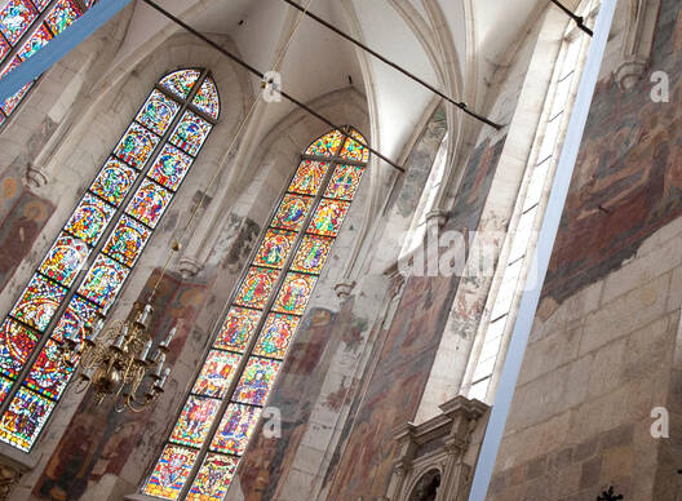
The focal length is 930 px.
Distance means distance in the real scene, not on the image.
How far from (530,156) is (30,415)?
8090mm

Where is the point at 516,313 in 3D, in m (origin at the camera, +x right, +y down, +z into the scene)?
(1.76, 0.63, 9.17)

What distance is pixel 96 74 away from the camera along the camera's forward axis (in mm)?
16343

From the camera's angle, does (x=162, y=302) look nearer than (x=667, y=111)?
No

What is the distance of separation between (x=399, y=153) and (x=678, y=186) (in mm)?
8412

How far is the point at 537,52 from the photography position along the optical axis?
1278cm

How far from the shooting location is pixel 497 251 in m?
10.8

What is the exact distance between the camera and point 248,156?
1728 cm

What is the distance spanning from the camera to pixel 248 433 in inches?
539

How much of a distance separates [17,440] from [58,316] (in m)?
2.06

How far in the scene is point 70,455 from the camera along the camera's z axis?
13756 mm

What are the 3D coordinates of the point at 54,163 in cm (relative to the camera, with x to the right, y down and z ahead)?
(-438, -132, 1544)

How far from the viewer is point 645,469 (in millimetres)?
5374

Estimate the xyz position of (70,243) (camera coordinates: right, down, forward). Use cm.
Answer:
(-421, -7, 1554)

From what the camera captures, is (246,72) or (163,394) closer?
(163,394)

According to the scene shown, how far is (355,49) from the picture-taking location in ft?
53.8

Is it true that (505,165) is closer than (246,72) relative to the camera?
Yes

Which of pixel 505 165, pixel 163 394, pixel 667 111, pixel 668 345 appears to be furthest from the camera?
pixel 163 394

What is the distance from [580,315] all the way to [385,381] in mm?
3975

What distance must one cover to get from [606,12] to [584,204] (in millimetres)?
3517

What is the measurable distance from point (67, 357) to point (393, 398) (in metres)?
6.53

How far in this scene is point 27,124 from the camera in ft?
50.0

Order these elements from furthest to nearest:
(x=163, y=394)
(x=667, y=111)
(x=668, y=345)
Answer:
(x=163, y=394) > (x=667, y=111) > (x=668, y=345)
